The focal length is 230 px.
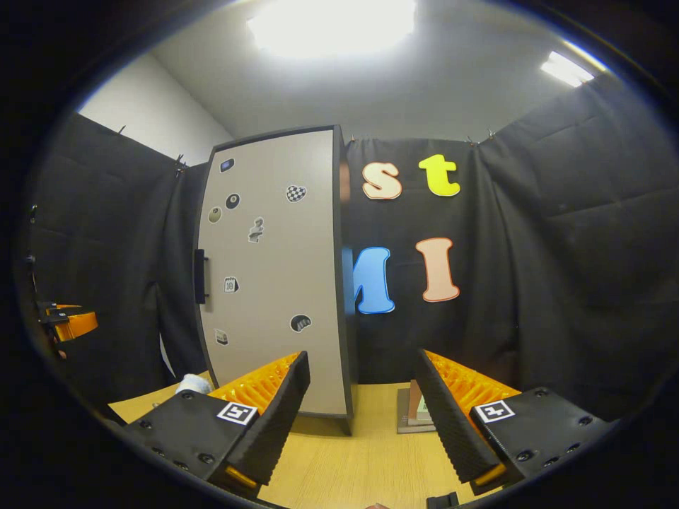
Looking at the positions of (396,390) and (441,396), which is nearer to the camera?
(441,396)

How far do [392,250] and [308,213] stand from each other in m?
0.56

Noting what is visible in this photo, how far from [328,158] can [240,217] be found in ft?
0.84

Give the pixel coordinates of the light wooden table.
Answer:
(360, 467)

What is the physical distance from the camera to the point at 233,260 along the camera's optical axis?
0.46 metres

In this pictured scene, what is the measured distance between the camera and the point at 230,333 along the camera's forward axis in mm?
434

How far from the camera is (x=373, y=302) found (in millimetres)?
897

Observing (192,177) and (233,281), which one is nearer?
(233,281)

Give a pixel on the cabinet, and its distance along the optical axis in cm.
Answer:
(271,275), 45.4 cm

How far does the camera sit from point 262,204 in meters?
0.48

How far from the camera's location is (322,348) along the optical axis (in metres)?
0.42

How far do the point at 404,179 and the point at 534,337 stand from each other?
38.69 inches

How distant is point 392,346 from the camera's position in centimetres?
85.0

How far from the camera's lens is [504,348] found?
2.249ft

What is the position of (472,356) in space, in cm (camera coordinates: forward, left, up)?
(75.2, -56.3, -50.4)

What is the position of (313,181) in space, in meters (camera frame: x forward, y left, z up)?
(0.478, 0.060, 0.186)

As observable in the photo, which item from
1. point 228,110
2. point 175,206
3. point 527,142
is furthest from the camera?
point 228,110

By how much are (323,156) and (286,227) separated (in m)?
0.21

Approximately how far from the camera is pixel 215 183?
0.49 meters
